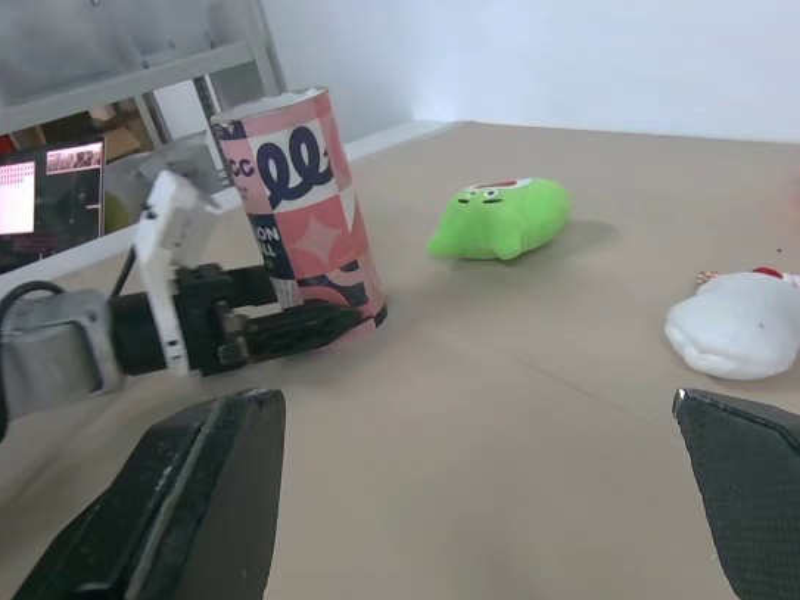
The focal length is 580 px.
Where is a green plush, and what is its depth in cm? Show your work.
Pixel: (503, 220)
Opposite edges: (438, 230), (568, 212)
Size in pixels = √((568 - 438)² + (230 - 212)²) = 131 px
True size ≈ 10.0 cm
Distance = focal length · true size / size in pixels = 580 · 10.0 / 131 = 44.3 cm
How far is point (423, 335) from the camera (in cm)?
39.7
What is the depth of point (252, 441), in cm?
8.1
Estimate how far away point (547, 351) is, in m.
0.35
